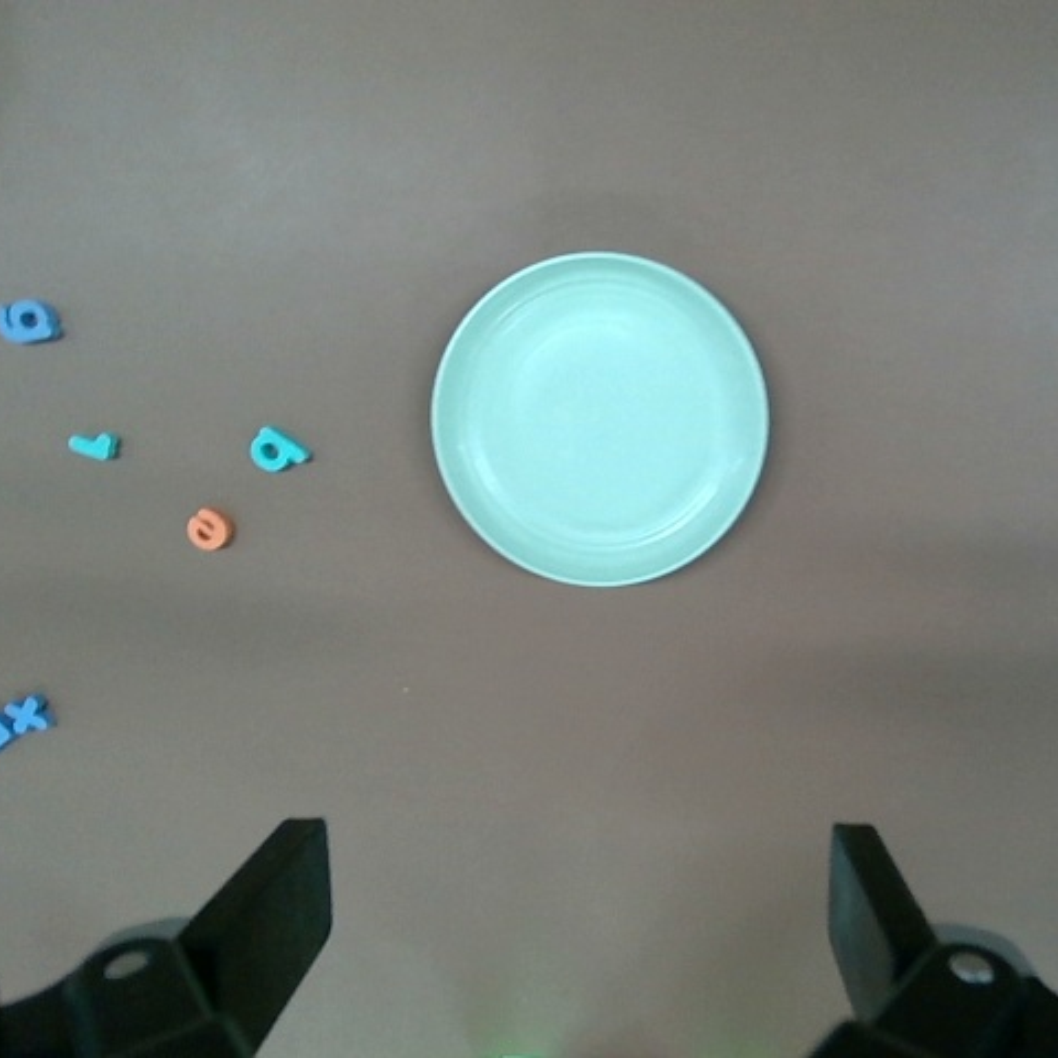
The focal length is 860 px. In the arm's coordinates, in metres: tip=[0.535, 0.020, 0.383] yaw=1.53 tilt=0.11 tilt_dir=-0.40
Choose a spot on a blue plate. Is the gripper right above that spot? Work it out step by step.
Blue plate: at (598, 386)
Where the gripper would land: (643, 498)
Offset right in the picture ≈ -0.028 m
Offset up in the picture ≈ 0.069 m
Picture right, in the arm's axes = (cos(yaw), sin(yaw)) = (cos(1.53), sin(1.53)) = (0.041, 0.999)
Picture up, in the arm's axes = (-sin(yaw), cos(yaw)) = (-0.999, 0.041)
Move = offset right × picture right + offset up × picture up = -0.028 × (0.041, 0.999) + 0.069 × (-0.999, 0.041) = (-0.070, -0.025) m
New position = tip + move = (0.535, 0.020) + (-0.070, -0.025) = (0.465, -0.005) m
Length of the move = √((-0.070)² + (-0.025)²) = 0.074 m
Lined up (within 0.02 m)? 0.074 ≥ 0.02, so no
